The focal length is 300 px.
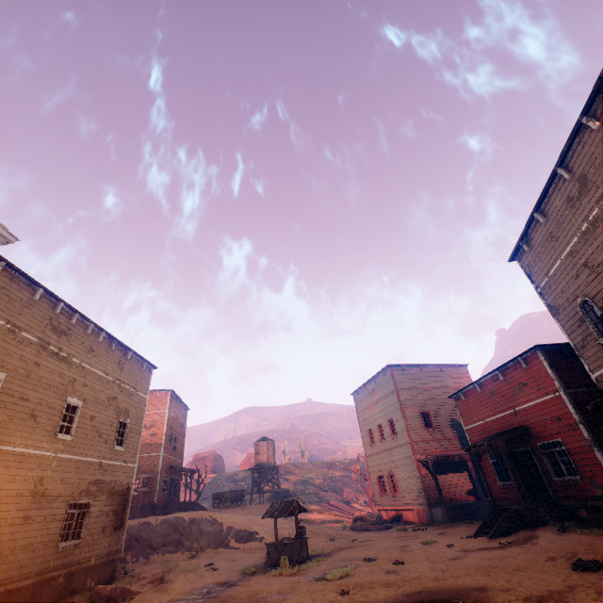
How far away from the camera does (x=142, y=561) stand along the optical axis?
1895 centimetres

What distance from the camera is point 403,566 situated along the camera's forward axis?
403 inches

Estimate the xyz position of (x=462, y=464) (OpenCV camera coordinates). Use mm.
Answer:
(12105, 12318, 22719)

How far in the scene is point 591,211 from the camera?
9.91 metres

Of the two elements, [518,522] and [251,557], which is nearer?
[518,522]

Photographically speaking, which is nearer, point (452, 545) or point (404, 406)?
point (452, 545)

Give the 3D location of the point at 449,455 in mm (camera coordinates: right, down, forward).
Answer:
(10090, 10474, 20500)

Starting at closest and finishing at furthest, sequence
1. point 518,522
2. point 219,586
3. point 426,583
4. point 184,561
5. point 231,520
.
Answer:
1. point 426,583
2. point 219,586
3. point 518,522
4. point 184,561
5. point 231,520

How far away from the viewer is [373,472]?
27.5 m

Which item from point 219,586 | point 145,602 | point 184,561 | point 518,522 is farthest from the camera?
point 184,561

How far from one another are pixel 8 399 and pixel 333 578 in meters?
13.0

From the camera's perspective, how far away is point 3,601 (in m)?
10.1

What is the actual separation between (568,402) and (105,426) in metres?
21.9

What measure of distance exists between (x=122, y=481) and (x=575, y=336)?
2274cm

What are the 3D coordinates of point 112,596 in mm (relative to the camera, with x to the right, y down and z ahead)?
(-6868, 10738, 10961)

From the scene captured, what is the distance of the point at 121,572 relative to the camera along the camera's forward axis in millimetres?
17016

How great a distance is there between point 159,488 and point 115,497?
47.1 feet

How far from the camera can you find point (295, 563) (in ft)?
43.8

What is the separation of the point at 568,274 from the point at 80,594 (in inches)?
942

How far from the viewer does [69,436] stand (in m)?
13.3

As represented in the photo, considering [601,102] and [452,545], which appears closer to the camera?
[601,102]

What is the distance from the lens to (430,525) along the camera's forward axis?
19.8m

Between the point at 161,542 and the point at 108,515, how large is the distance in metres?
7.49
